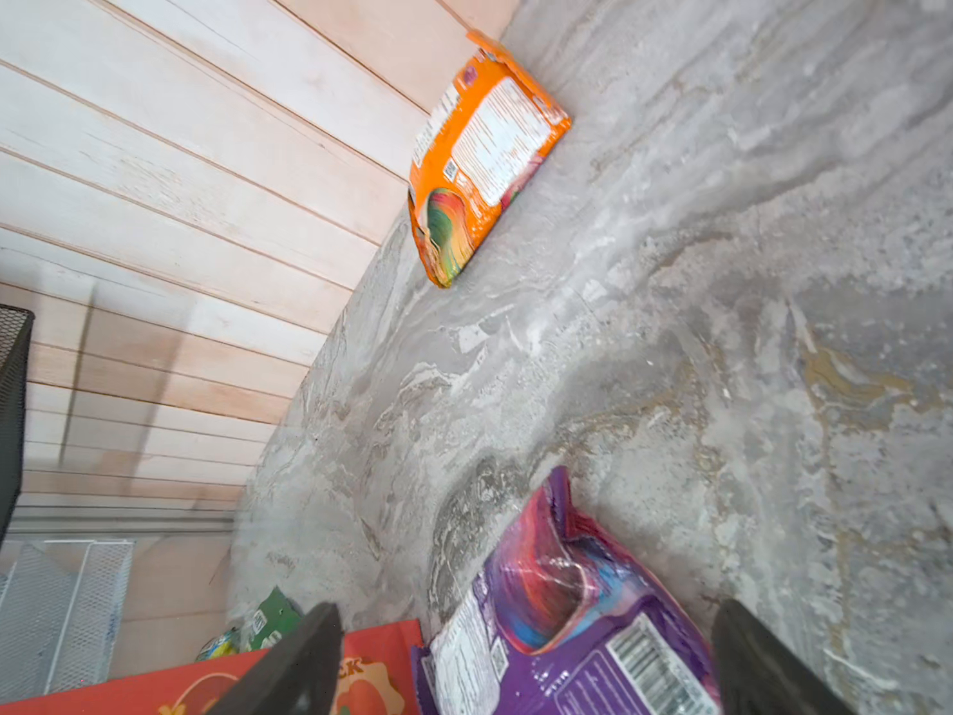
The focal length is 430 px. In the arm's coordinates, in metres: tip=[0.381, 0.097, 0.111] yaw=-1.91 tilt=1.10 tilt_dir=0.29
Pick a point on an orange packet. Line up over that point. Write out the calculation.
Orange packet: at (497, 124)
Going straight down, the gripper lands at: (723, 591)
Offset right in the image ≈ -0.097 m
Offset up in the image ≈ 0.263 m
Image right, in the arm's axes = (cos(yaw), sin(yaw)) = (cos(-1.91), sin(-1.91)) = (-0.333, -0.943)
Image up, in the arm's axes = (-sin(yaw), cos(yaw)) = (0.943, -0.333)
Move = offset right × image right + offset up × image up = -0.097 × (-0.333, -0.943) + 0.263 × (0.943, -0.333) = (0.280, 0.004) m
New position = tip + move = (0.381, 0.097) + (0.280, 0.004) = (0.661, 0.101) m
Length of the move = √(0.280² + 0.004²) = 0.280 m
Lined up to begin with (within 0.02 m)? 0.280 ≥ 0.02, so no
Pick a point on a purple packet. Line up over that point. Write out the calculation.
Purple packet: at (565, 674)
Going straight down, the gripper lands at: (723, 591)
Offset right in the image ≈ -0.053 m
Offset up in the image ≈ -0.029 m
Image right, in the arm's axes = (cos(yaw), sin(yaw)) = (cos(-1.91), sin(-1.91)) = (-0.333, -0.943)
Image up, in the arm's axes = (-sin(yaw), cos(yaw)) = (0.943, -0.333)
Move = offset right × image right + offset up × image up = -0.053 × (-0.333, -0.943) + (-0.029) × (0.943, -0.333) = (-0.010, 0.060) m
New position = tip + move = (0.381, 0.097) + (-0.010, 0.060) = (0.371, 0.157) m
Length of the move = √((-0.010)² + 0.060²) = 0.061 m
Lined up to begin with (within 0.02 m)? 0.061 ≥ 0.02, so no
